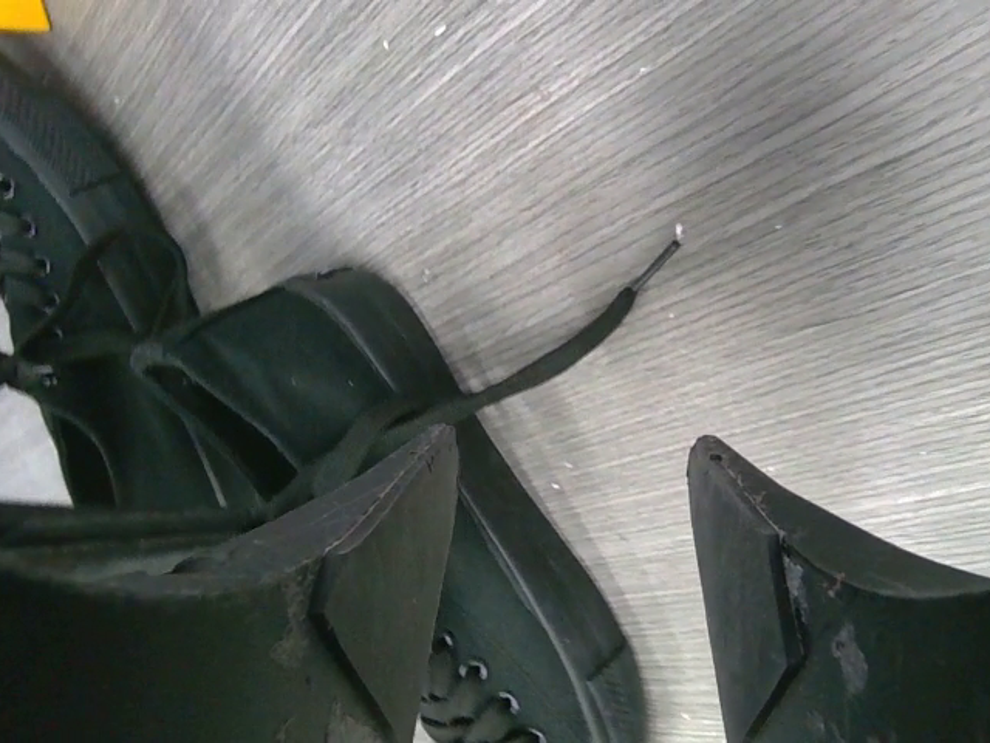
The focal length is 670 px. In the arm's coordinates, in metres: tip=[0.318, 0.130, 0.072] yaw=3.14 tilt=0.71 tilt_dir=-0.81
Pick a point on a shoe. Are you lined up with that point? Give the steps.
Shoe: pixel (48, 208)
Going straight down, the gripper lands at: (676, 365)
Error right in the picture ≈ -0.260 m
Error up in the picture ≈ 0.032 m
Picture right, in the arm's axes = (cos(yaw), sin(yaw)) = (cos(3.14), sin(3.14)) = (-1.000, 0.002)
Picture up, in the arm's axes = (-sin(yaw), cos(yaw)) = (-0.002, -1.000)
Move = error right × picture right + error up × picture up = -0.260 × (-1.000, 0.002) + 0.032 × (-0.002, -1.000) = (0.260, -0.033) m
Goal = tip + move = (0.318, 0.130) + (0.260, -0.033) = (0.578, 0.097) m
Length of the move = √(0.260² + (-0.033)²) = 0.262 m
Lined up (within 0.02 m)? 0.262 ≥ 0.02, so no
